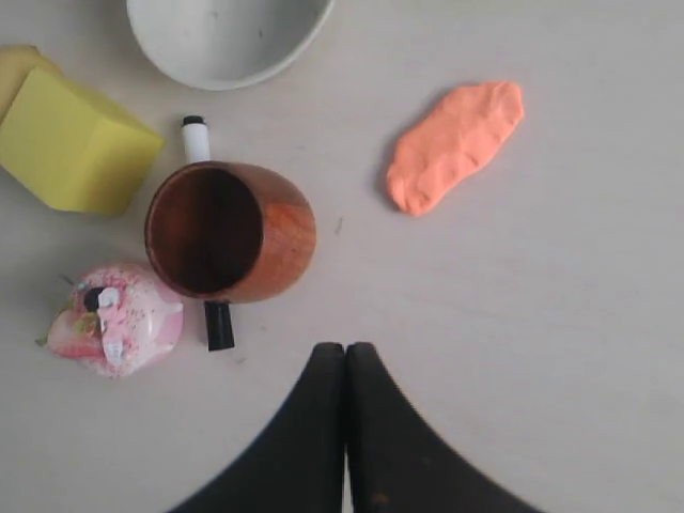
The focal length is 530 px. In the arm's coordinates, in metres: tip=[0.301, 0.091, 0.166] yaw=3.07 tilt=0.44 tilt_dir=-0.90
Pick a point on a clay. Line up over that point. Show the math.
Clay: pixel (464, 133)
Going straight down, the gripper lands at: (437, 287)
Offset right in the image ≈ 0.013 m
Offset up in the image ≈ 0.086 m
Image right, in the arm's axes = (cos(yaw), sin(yaw)) = (cos(3.07), sin(3.07)) = (-0.997, 0.072)
Image up, in the arm's axes = (-sin(yaw), cos(yaw)) = (-0.072, -0.997)
Move = offset right × image right + offset up × image up = 0.013 × (-0.997, 0.072) + 0.086 × (-0.072, -0.997) = (-0.019, -0.085) m
New position = tip + move = (0.301, 0.091) + (-0.019, -0.085) = (0.282, 0.006) m
Length of the move = √((-0.019)² + (-0.085)²) = 0.087 m
Lined up before moving (within 0.02 m)? 0.087 ≥ 0.02, so no
